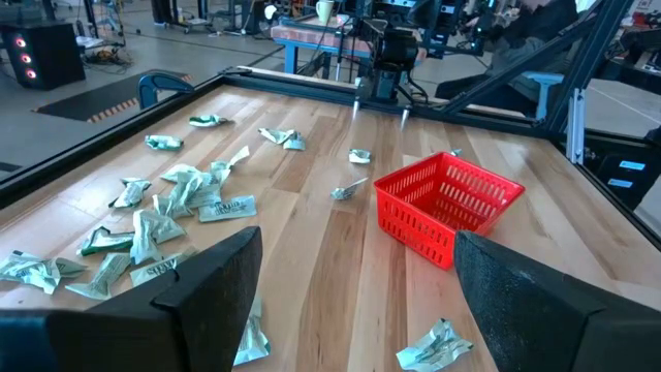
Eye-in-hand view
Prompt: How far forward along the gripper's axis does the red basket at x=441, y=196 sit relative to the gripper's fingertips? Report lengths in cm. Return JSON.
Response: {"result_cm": 32.5}

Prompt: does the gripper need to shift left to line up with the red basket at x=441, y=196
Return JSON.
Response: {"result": false}

